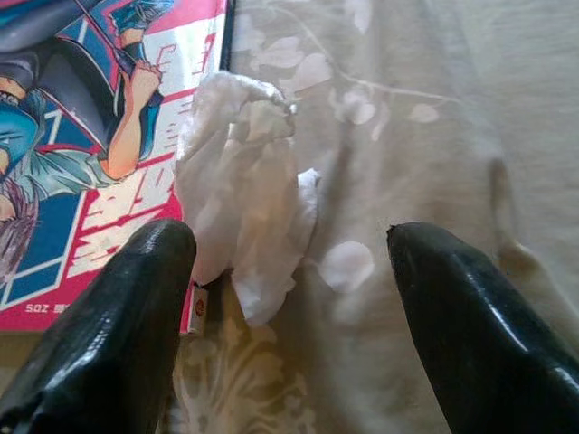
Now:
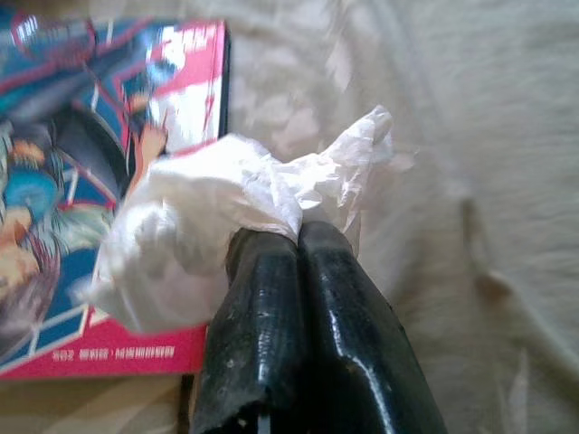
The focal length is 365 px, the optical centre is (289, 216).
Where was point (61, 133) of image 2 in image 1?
[44, 70]
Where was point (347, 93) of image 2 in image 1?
[368, 35]
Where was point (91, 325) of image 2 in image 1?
[69, 278]
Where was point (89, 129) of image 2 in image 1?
[75, 66]
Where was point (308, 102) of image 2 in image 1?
[321, 45]
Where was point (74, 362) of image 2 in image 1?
[48, 316]
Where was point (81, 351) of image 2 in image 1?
[57, 305]
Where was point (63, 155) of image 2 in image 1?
[46, 94]
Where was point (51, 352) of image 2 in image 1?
[24, 305]
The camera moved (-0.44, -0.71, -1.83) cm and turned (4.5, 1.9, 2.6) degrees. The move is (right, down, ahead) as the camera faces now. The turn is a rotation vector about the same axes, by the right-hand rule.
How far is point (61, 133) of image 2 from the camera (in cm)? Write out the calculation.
Same point in image 1: (44, 70)
Lens distortion: small
With the camera's turn undone = (44, 70) rotated by (-4.5, -1.9, -2.6) degrees = (27, 111)
Parallax in x = 27 − 61 = -34 px
Pixels from centre = 27 − 289 = -262 px
Depth = (focal length × move right − pixels from centre × move ahead) / parallax = (365 × (-0.44) − (-262) × (-1.83)) / (-34) = (-160.6 − 479.46) / (-34) = -640.06 / (-34) = 18.8 cm
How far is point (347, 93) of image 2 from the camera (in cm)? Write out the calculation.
Same point in image 1: (368, 35)
Lens distortion: small
With the camera's turn undone = (368, 35) rotated by (-4.5, -1.9, -2.6) degrees = (346, 67)
Parallax in y = 67 − 93 = -26 px
Pixels from centre = 67 − 216 = -149 px
Depth = (focal length × move down − pixels from centre × move ahead) / parallax = (365 × (-0.71) − (-149) × (-1.83)) / (-26) = (-259.15 − 272.67) / (-26) = -531.82 / (-26) = 20.5 cm
